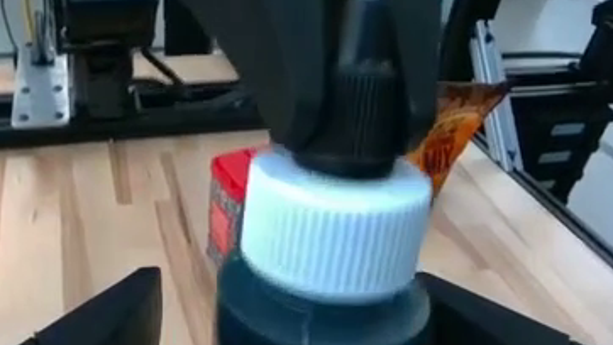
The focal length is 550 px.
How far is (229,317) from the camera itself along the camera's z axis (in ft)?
0.28

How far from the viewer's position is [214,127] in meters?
0.53

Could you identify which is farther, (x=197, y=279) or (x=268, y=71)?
(x=197, y=279)

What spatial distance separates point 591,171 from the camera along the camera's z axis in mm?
2276

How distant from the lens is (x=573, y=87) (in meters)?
0.69

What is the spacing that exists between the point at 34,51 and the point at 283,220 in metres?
0.56

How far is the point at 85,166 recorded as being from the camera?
456 millimetres

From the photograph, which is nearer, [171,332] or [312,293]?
[312,293]

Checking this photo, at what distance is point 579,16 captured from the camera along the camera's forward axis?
3.21 metres

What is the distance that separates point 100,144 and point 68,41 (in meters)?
0.10

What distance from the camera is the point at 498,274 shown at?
426 millimetres

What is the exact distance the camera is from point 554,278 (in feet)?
1.42

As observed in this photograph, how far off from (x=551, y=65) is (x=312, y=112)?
28.41 inches

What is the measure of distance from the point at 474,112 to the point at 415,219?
386mm

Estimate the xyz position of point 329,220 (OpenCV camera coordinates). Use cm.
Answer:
(0.3, 0.7, 7.7)

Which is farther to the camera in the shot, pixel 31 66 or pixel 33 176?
pixel 31 66

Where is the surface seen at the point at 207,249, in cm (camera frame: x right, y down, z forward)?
(-7.2, 5.6, 39.0)
